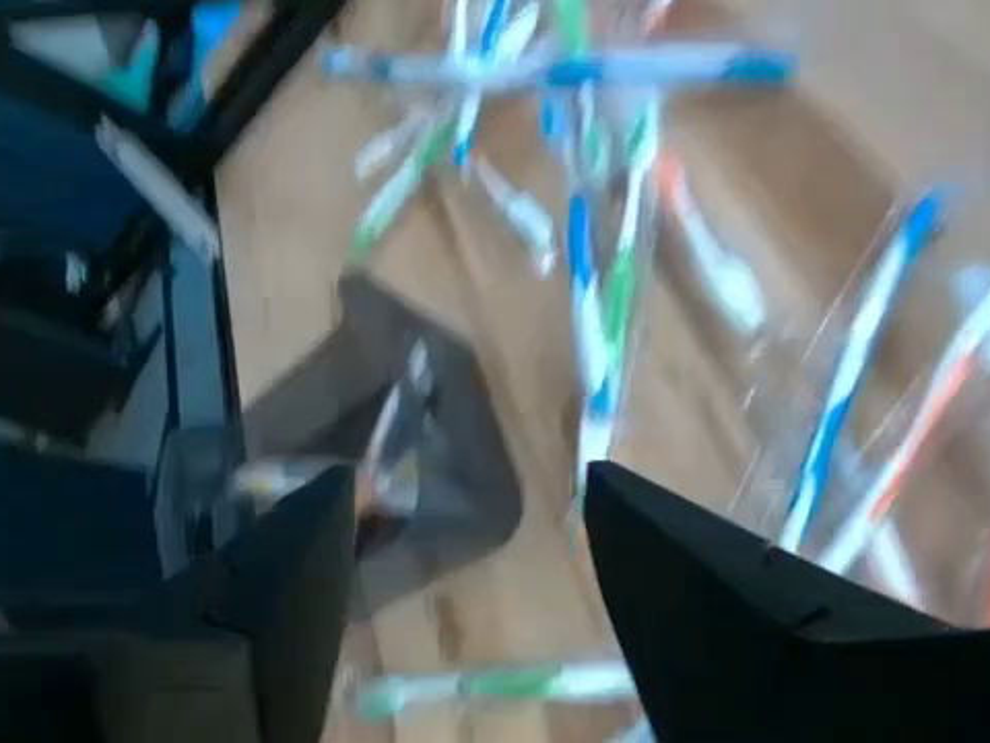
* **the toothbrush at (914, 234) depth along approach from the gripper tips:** 14 centimetres
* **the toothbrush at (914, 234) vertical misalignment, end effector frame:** 2 centimetres up
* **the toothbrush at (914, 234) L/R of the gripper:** right
